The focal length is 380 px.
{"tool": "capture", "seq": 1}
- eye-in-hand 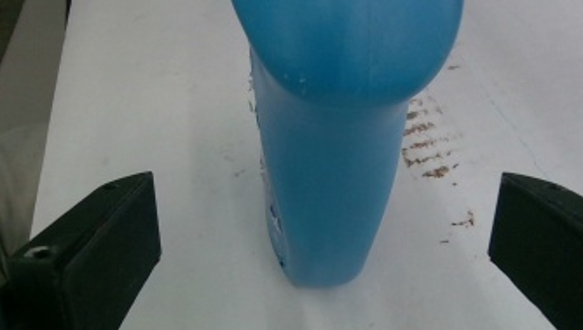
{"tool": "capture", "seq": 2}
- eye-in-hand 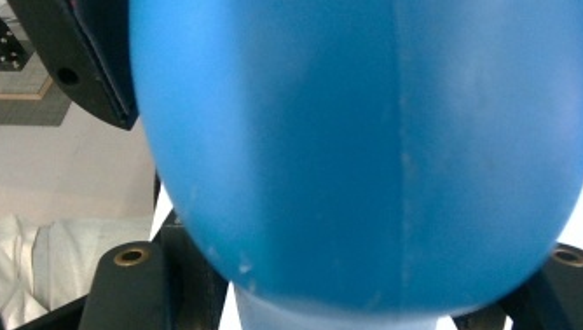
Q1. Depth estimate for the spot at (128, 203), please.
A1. about 106.8 cm

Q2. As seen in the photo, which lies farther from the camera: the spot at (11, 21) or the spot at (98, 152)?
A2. the spot at (11, 21)

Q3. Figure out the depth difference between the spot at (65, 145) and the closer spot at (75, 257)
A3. about 77.5 cm

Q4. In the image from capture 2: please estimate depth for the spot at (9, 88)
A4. about 128.4 cm

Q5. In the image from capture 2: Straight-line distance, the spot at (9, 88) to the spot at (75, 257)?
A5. about 120.0 cm

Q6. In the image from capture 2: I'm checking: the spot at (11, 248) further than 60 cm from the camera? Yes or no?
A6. no

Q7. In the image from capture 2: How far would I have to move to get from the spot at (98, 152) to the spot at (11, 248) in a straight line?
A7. about 84.5 cm

